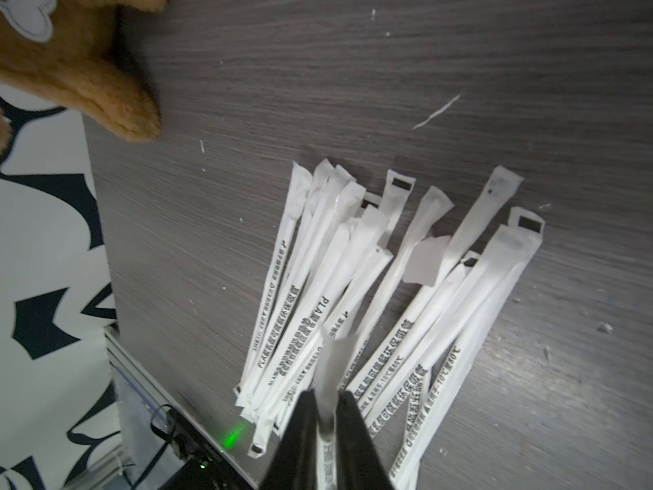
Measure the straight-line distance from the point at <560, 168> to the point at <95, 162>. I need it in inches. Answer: 18.4 in
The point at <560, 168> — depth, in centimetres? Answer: 11.0 cm
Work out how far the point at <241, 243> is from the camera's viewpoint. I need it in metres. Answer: 0.233 m
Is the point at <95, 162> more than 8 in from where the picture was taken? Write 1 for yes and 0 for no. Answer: 1
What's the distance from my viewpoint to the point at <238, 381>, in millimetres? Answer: 289 mm
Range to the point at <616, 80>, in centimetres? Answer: 9.7 cm
